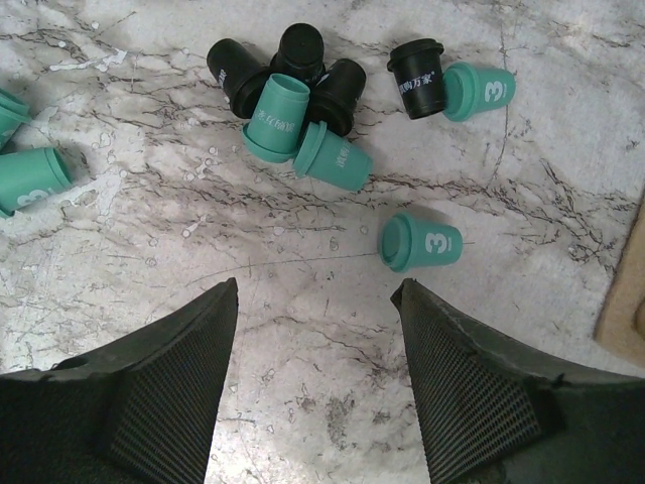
* **fingertips to the teal tapered plastic coffee capsule located at (410,241) along approach axis:** 6.3 centimeters
* **the teal tapered plastic coffee capsule located at (410,241) offset left or right:** Right 5.4 centimeters
